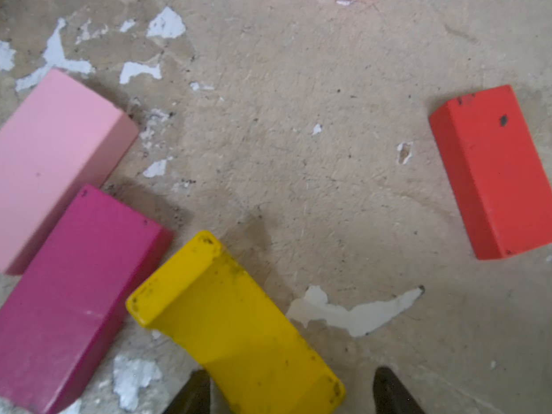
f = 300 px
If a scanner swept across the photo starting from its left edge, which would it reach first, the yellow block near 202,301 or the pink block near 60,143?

the pink block

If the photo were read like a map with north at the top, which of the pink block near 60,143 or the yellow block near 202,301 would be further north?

the pink block

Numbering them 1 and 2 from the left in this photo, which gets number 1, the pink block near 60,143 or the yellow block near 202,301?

the pink block

